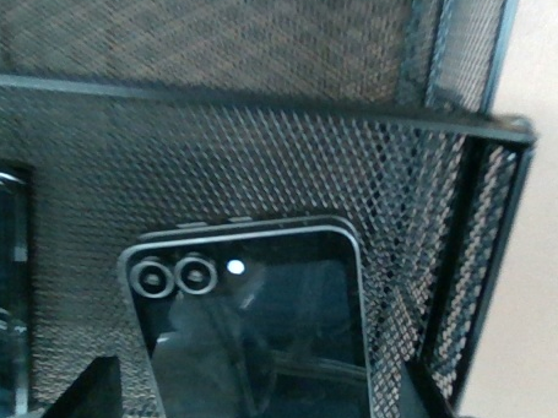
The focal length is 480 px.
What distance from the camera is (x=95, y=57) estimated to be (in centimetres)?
25.6

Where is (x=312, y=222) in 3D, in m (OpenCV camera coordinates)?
(0.011, 0.005, 0.163)

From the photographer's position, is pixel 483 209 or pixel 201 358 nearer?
pixel 483 209

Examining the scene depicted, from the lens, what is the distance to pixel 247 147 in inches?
10.40

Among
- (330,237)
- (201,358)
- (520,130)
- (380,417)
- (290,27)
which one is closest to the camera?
(520,130)

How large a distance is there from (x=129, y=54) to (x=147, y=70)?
1.2cm

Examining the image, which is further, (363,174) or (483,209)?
(363,174)

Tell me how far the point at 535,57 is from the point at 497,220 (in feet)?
0.524

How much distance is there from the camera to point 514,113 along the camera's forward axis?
26.1 centimetres

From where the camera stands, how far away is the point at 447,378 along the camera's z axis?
6.20 inches

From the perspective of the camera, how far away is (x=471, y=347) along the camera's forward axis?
0.494 feet

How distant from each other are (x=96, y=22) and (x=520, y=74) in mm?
230

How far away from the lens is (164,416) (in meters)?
0.206

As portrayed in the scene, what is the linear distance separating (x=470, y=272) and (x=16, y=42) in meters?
0.251

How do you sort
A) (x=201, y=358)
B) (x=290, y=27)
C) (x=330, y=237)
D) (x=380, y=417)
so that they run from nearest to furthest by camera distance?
1. (x=330, y=237)
2. (x=201, y=358)
3. (x=380, y=417)
4. (x=290, y=27)

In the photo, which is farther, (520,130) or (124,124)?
(124,124)

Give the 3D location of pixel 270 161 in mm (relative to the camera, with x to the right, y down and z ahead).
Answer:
(-5, -27, 267)

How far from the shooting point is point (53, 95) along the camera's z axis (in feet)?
0.845

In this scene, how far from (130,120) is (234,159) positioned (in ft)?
0.198

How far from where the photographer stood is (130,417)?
0.271 meters

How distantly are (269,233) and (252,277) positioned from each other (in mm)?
18

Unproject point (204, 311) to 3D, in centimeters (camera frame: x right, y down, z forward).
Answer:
(-2.7, 3.8, 17.7)

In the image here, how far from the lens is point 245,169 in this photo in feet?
0.881
